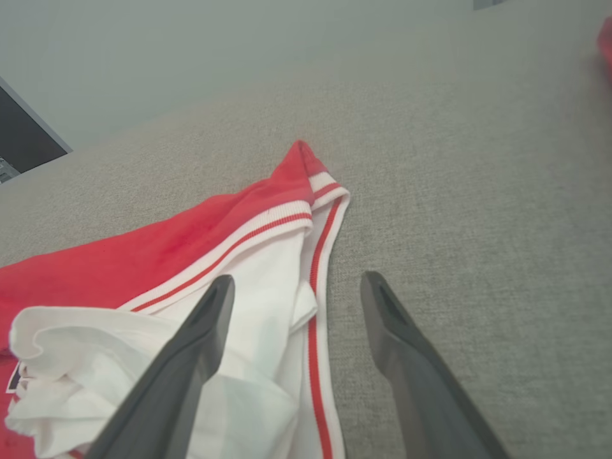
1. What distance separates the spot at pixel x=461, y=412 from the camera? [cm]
roughly 6.3 cm
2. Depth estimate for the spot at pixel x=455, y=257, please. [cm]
roughly 13.1 cm
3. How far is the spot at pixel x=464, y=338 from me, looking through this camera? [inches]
roughly 4.5 in
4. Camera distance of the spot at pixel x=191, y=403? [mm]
roughly 69 mm
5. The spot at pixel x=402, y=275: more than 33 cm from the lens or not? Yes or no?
no
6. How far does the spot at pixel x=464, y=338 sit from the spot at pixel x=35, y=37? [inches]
roughly 31.5 in
